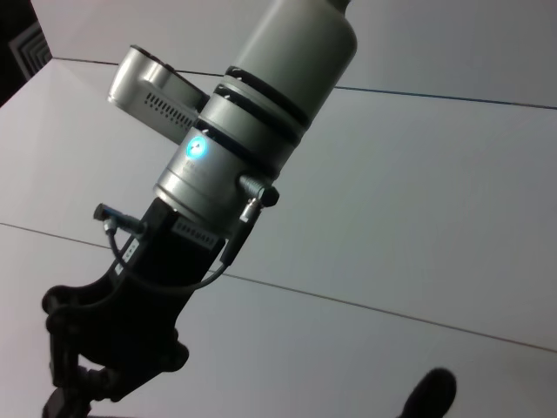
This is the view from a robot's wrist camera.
Seen from the camera, of the point at (251, 266) and the point at (216, 224) the further one is the point at (251, 266).
Comparing the point at (284, 62) with the point at (282, 225), the nearer to the camera is the point at (284, 62).
Relative to the camera, the point at (500, 242) sits at a depth of 55.8 centimetres.
Seen from the camera, of the point at (436, 312) and the point at (36, 177) the further one is the point at (36, 177).
